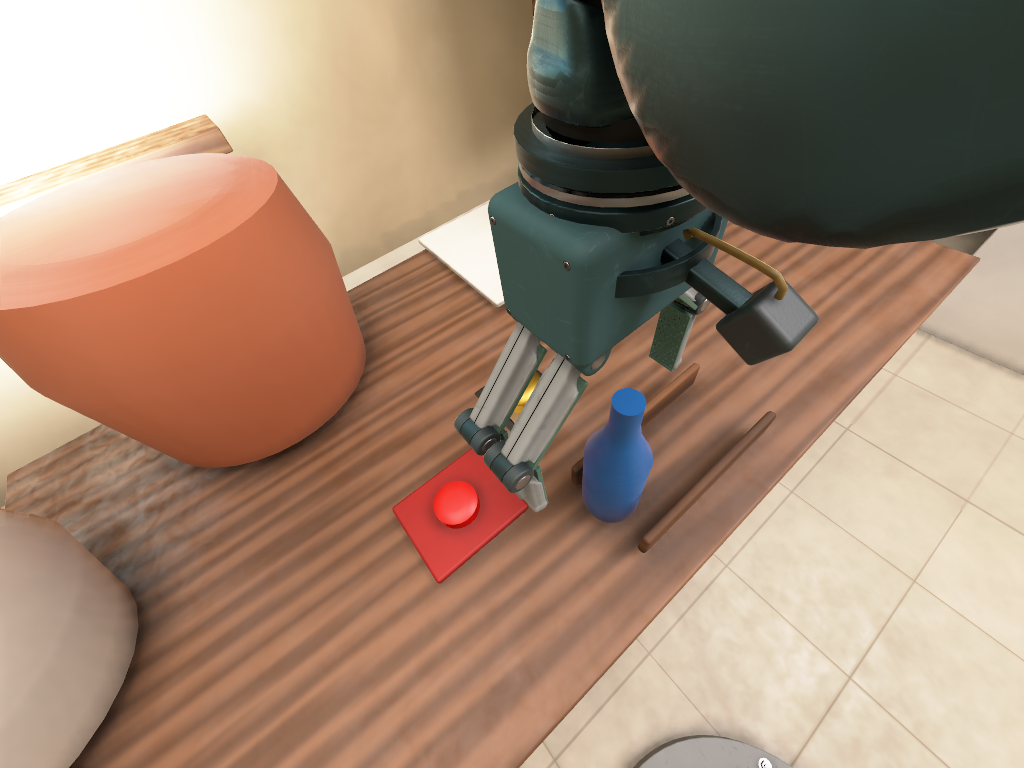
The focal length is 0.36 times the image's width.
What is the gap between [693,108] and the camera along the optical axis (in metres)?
0.068

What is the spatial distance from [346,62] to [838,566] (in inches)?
84.29

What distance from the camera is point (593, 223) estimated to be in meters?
0.153

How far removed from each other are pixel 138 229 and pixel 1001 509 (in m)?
1.924

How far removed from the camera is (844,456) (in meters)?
1.241

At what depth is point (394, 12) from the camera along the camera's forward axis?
133.8 centimetres

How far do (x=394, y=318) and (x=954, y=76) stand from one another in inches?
28.05

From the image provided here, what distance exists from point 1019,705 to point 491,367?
4.532 ft

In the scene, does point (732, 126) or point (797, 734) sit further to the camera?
point (797, 734)

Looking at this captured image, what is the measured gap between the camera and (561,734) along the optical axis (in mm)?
932

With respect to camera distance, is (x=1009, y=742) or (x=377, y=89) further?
(x=377, y=89)

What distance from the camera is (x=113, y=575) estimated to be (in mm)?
446

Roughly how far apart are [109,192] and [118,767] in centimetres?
58.7

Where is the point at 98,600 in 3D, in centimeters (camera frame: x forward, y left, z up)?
(38.9, 40.4, -21.1)

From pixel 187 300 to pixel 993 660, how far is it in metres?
1.679

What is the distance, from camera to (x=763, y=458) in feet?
1.550

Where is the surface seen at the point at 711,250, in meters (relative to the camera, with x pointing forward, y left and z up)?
(0.178, -0.089, 0.060)

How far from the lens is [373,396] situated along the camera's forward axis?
1.970ft

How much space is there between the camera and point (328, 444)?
1.831 feet

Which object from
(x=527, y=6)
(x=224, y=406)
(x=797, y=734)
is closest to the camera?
(x=224, y=406)

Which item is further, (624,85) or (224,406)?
(224,406)

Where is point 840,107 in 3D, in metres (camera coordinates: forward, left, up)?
(0.049, -0.040, 0.034)

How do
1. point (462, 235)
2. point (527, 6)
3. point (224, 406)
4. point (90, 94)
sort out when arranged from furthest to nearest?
point (527, 6)
point (90, 94)
point (462, 235)
point (224, 406)
